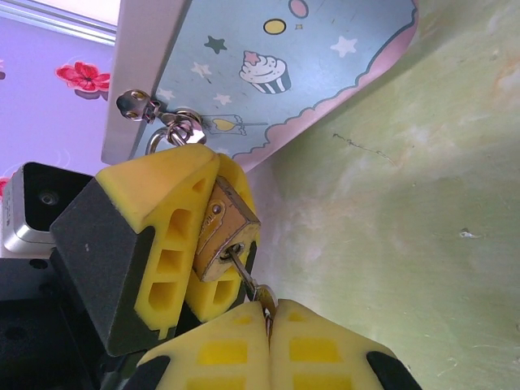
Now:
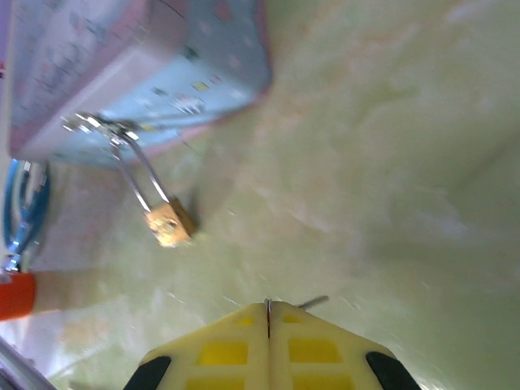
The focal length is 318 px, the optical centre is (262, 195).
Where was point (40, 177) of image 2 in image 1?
hidden
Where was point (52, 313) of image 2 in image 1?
hidden
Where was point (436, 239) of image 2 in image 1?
out of view
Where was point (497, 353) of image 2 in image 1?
out of view
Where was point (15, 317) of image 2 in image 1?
hidden
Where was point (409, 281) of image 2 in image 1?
out of view
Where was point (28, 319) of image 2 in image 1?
hidden
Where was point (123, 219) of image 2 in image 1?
[274, 261]
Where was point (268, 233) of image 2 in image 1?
out of view
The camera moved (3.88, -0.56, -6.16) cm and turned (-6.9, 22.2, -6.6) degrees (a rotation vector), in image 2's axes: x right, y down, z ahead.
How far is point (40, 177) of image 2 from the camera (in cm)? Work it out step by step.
Same point in image 1: hidden, so can't triangulate
Depth by eye ~ 38.2 cm
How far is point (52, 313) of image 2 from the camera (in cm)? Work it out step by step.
Same point in image 1: hidden, so can't triangulate
Depth by eye ~ 32.8 cm
